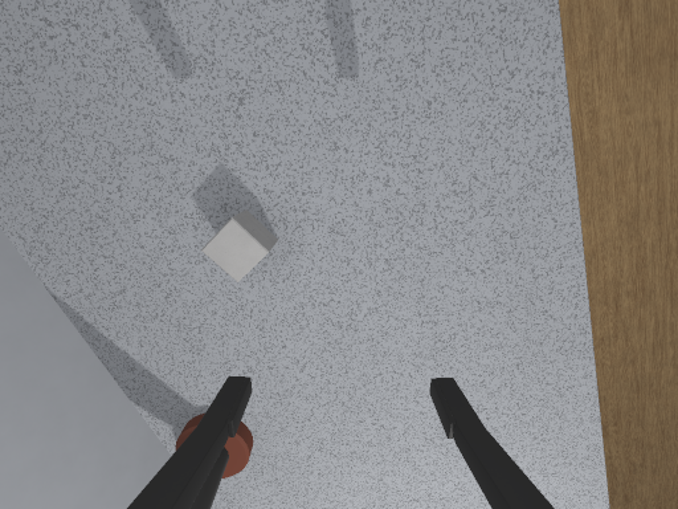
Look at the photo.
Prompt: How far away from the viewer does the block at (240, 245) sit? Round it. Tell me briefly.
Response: 24 centimetres from the camera.

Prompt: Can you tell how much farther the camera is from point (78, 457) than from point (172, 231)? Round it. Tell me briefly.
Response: Roughly 24 centimetres.

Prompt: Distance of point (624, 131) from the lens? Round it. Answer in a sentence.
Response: It's roughly 108 centimetres from the lens.

